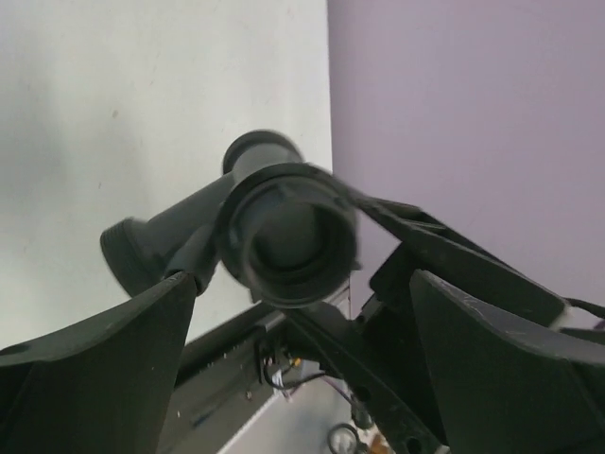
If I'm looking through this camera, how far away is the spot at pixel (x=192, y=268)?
15.8 centimetres.
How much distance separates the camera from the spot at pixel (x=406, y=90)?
About 79.5 centimetres.
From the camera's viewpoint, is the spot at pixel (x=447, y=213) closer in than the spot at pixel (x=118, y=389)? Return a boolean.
False
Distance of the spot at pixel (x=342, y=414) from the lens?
Its depth is about 88.6 centimetres.
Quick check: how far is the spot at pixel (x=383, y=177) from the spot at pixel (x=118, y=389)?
Close to 80.1 centimetres.
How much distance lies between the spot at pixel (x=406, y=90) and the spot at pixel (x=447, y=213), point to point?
Roughly 28.0 centimetres in a straight line.
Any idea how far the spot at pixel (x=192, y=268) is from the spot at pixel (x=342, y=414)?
approx 85.4 centimetres
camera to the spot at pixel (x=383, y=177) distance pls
84.2 centimetres, roughly.
